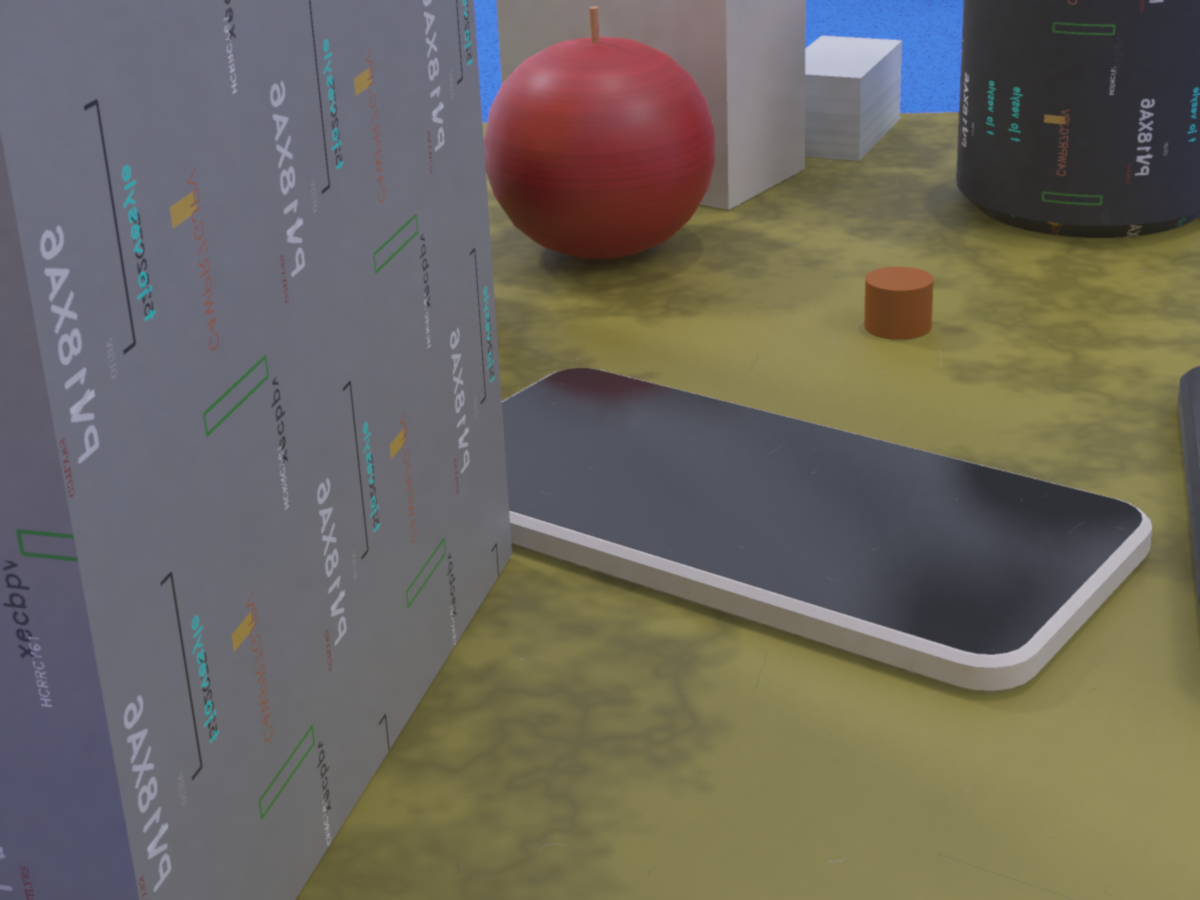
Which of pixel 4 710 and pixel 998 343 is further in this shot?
pixel 998 343

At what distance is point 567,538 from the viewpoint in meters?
0.405

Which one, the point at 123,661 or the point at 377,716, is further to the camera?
the point at 377,716

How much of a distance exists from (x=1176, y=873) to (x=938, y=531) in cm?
10.6

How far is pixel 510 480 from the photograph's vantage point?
0.427 meters

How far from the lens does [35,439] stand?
0.750 ft

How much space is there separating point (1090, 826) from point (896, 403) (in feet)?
0.568

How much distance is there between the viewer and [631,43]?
56.1 centimetres

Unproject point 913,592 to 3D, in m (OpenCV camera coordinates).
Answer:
(0.062, 0.028, 0.376)

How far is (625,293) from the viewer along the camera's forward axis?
55.2 cm

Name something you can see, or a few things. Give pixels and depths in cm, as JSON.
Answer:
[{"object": "phone", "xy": [813, 527], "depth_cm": 40.2}]

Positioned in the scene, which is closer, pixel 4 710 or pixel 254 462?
pixel 4 710

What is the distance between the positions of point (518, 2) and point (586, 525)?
27.9cm

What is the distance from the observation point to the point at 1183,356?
0.495 m

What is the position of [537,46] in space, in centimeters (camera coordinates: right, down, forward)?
(-2.1, -13.4, 63.3)

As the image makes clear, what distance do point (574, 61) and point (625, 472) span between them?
16.7 cm

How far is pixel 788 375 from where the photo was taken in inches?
19.46

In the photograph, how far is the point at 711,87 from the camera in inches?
23.60
